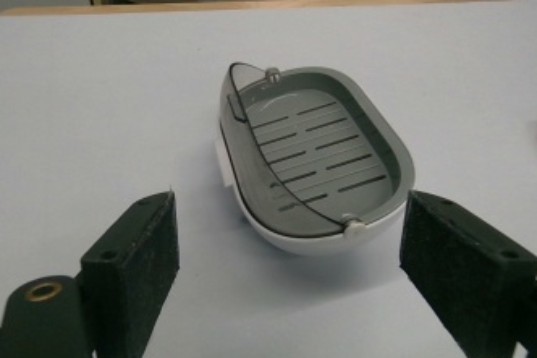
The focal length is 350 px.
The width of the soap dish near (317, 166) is 10 centimetres.
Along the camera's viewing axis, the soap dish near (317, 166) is 19 centimetres out.
